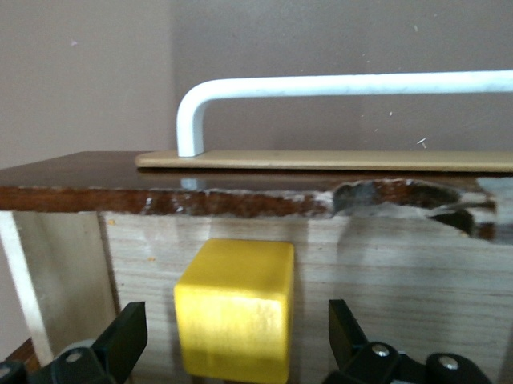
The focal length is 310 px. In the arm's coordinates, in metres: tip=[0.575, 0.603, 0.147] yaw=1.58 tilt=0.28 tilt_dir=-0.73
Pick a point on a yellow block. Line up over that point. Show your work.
Yellow block: pixel (234, 321)
Going straight down, the gripper lands at: (238, 305)
Gap right in the image ≈ 0.006 m
Gap up in the image ≈ 0.016 m (as if seen from straight overhead; perspective puts the point's pixel below the landing spot)
Image right, in the arm's axes = (cos(yaw), sin(yaw)) = (cos(1.58), sin(1.58)) = (-0.009, 1.000)
Image up, in the arm's axes = (-sin(yaw), cos(yaw)) = (-1.000, -0.009)
Move = gap right × image right + gap up × image up = 0.006 × (-0.009, 1.000) + 0.016 × (-1.000, -0.009) = (-0.016, 0.006) m
Target = tip + move = (0.575, 0.603) + (-0.016, 0.006) = (0.559, 0.609) m
Length of the move = √((-0.016)² + 0.006²) = 0.017 m
Lined up before the move (within 0.02 m)? 0.017 < 0.02, so yes
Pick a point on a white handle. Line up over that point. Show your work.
White handle: pixel (321, 89)
Going straight down, the gripper lands at: (238, 305)
Gap right in the image ≈ 0.037 m
Gap up in the image ≈ 0.109 m
Image right, in the arm's axes = (cos(yaw), sin(yaw)) = (cos(1.58), sin(1.58)) = (-0.009, 1.000)
Image up, in the arm's axes = (-sin(yaw), cos(yaw)) = (-1.000, -0.009)
Move = gap right × image right + gap up × image up = 0.037 × (-0.009, 1.000) + 0.109 × (-1.000, -0.009) = (-0.109, 0.036) m
Target = tip + move = (0.575, 0.603) + (-0.109, 0.036) = (0.466, 0.639) m
Length of the move = √((-0.109)² + 0.036²) = 0.115 m
Lined up before the move (within 0.02 m)? 0.115 ≥ 0.02, so no
